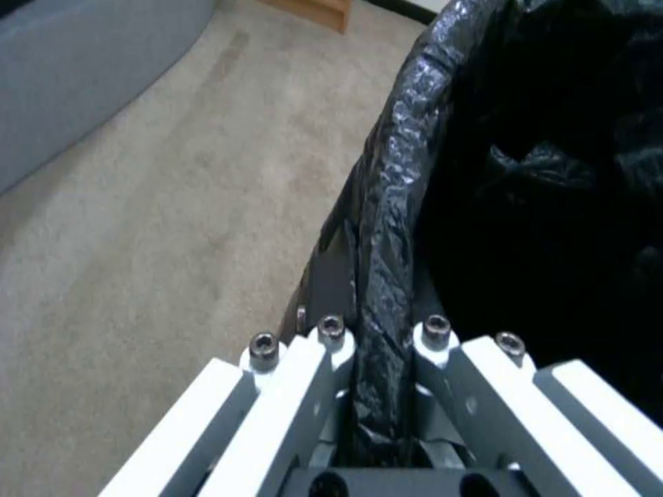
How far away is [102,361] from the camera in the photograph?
44.8 cm

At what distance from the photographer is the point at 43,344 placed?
0.440m

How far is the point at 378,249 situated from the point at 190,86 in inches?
33.51

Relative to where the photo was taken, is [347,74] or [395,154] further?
[347,74]

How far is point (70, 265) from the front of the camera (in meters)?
0.506

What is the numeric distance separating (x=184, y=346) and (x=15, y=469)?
0.196m

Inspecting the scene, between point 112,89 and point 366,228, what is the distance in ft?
2.508

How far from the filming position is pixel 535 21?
13.6 cm

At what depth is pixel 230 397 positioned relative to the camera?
0.252 feet

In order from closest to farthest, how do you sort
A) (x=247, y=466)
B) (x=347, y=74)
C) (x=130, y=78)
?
(x=247, y=466)
(x=130, y=78)
(x=347, y=74)

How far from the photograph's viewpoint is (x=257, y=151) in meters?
0.751

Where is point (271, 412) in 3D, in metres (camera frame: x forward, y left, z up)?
(0.071, 0.013, -0.026)

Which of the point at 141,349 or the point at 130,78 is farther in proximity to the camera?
the point at 130,78

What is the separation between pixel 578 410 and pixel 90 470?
0.487 m

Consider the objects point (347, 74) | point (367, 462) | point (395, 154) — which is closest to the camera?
point (367, 462)

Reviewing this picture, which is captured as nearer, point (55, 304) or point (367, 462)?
point (367, 462)

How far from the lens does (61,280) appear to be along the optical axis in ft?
1.609

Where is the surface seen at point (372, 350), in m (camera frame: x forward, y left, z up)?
(0.093, -0.011, -0.021)

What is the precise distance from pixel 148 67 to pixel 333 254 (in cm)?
81.8

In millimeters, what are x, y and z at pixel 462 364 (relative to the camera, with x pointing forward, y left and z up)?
(83, -32, -22)

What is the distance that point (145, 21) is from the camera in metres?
0.709

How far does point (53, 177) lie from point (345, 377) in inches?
27.64

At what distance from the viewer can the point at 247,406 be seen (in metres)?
0.083
